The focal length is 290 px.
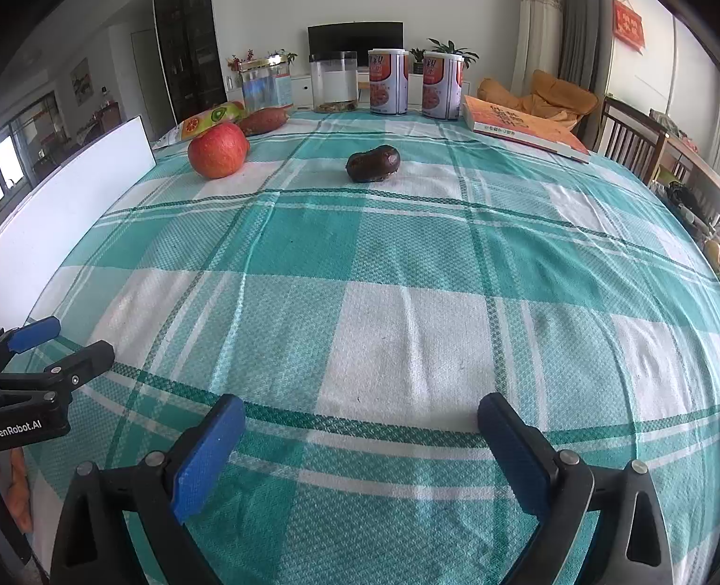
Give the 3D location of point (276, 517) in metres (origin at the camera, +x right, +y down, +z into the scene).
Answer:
(-0.031, 0.081, 0.079)

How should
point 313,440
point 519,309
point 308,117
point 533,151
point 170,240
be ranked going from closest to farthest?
point 313,440 < point 519,309 < point 170,240 < point 533,151 < point 308,117

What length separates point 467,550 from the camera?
67 millimetres

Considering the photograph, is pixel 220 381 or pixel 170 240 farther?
pixel 170 240

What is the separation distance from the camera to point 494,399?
0.309 feet

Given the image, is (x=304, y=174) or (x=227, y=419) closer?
(x=227, y=419)

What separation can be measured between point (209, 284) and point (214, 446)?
0.362ft

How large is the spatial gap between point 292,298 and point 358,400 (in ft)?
0.216

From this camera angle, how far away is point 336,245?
0.179m

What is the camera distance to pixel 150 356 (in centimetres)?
12.5

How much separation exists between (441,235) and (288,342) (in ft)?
0.387

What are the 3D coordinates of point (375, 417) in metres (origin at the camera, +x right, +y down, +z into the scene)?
(0.006, 0.049, 0.106)

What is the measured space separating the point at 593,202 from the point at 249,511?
1.254 ft

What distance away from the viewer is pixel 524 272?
0.160m

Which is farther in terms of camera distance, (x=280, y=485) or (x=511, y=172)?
(x=511, y=172)

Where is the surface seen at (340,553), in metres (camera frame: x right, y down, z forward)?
(-0.007, 0.090, 0.070)

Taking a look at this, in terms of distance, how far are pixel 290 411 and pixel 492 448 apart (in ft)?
0.262

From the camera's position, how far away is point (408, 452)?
0.315 feet

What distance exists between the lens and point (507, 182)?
239 millimetres

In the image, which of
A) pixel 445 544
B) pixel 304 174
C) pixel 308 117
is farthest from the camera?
pixel 308 117

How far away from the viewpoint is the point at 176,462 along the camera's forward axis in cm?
5.8

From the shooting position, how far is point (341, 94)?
41.2 centimetres

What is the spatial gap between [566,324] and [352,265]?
129 mm
